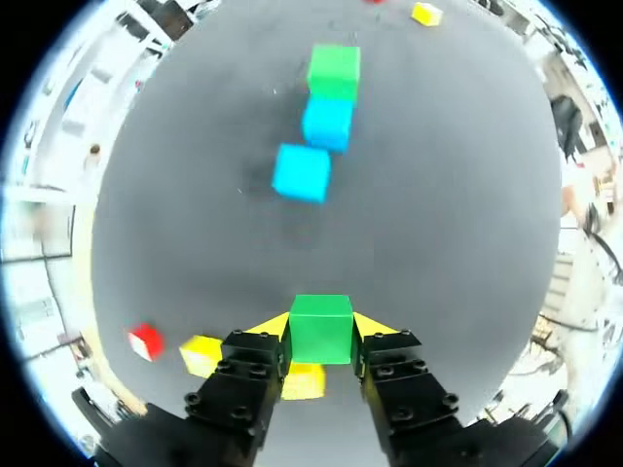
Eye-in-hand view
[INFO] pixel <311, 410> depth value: 15.9cm
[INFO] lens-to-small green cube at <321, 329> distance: 9.3cm
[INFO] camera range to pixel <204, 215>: 16.0cm
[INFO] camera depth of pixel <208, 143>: 15.8cm
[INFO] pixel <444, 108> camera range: 14.2cm
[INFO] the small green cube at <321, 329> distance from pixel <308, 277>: 6.4cm
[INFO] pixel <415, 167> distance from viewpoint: 14.6cm
